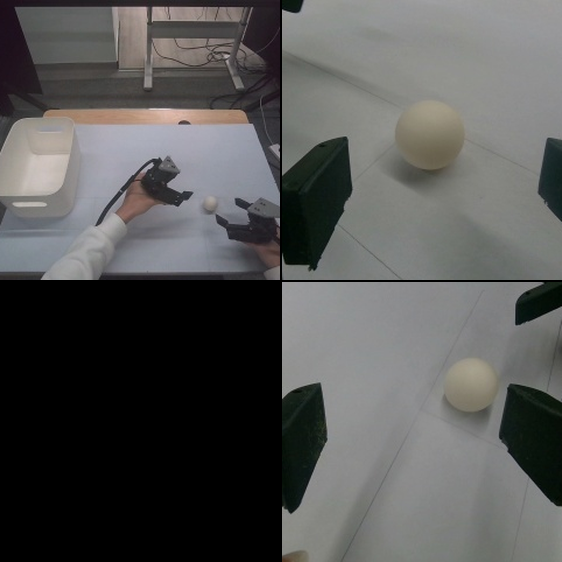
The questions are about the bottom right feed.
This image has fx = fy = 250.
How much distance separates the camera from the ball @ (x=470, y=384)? 6.8 inches
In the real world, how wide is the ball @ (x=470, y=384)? 1.5 inches
